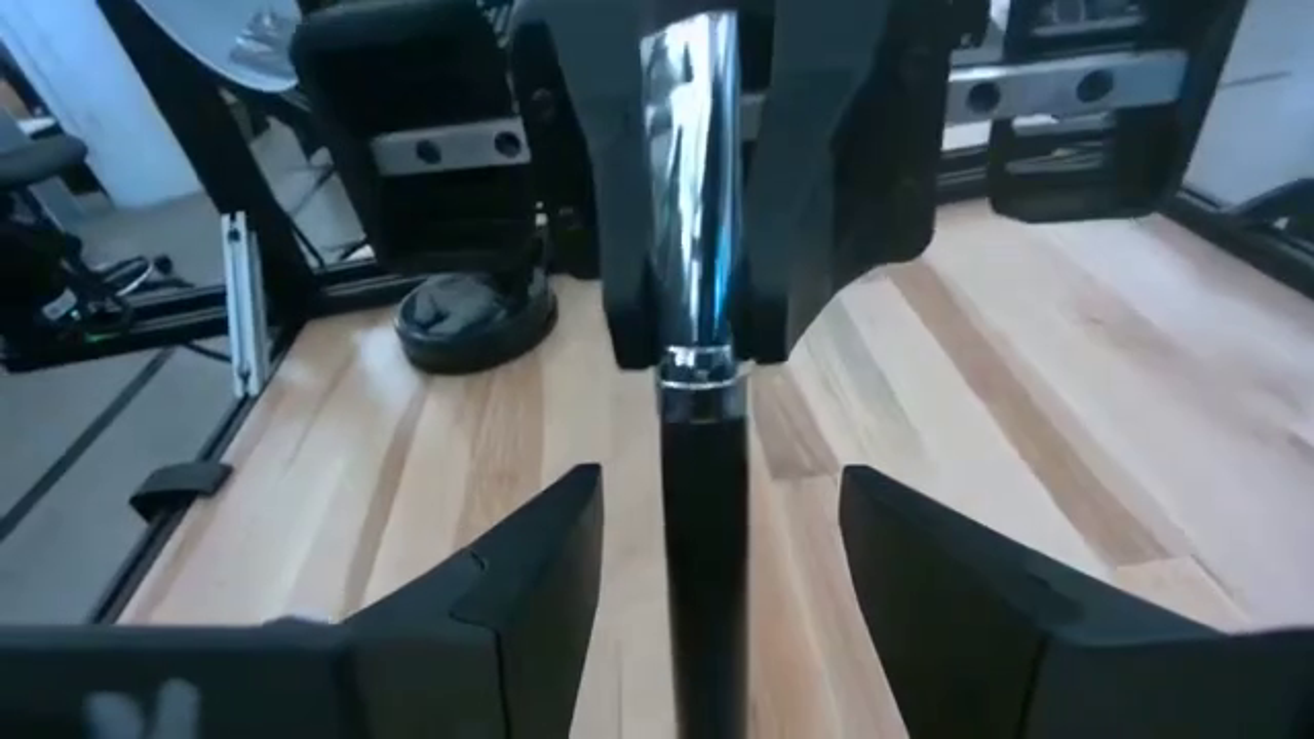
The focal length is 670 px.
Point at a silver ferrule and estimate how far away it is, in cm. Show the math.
Pixel: (690, 50)
Endpoints: (656, 218), (740, 215)
Size in the image = √((740 - 656)² + (218 - 215)²) = 84 px
Real size ≈ 1.1 cm
Distance = focal length × real size / size in the image = 670 × 1.1 / 84 = 8.8 cm
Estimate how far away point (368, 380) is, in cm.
50.6
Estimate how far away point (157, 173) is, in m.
3.44
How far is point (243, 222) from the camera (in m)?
0.53
